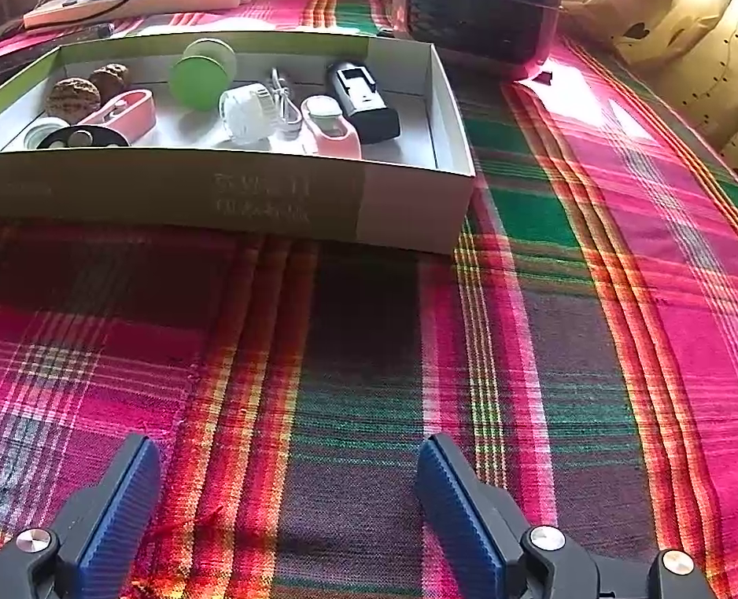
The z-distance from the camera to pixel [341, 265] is 17.3 cm.
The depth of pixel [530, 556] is 7.3 cm.
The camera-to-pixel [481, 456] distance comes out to 13.0 cm.
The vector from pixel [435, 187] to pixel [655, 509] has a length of 12.7 cm.
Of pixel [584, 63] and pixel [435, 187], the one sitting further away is pixel [584, 63].
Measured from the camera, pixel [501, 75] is 31.6 cm away.
